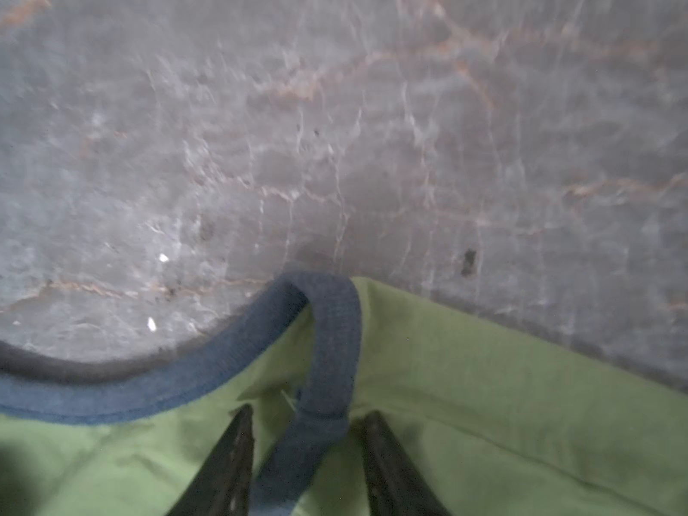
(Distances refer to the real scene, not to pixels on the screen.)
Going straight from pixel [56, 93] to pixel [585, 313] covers 216 mm.
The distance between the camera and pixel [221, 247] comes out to 105 mm.
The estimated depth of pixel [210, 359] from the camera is 91 mm.
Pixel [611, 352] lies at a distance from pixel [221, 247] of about 138 mm.
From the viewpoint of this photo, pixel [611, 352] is 105 mm away.
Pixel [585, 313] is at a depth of 106 mm.
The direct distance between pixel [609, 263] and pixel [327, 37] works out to 125 mm.
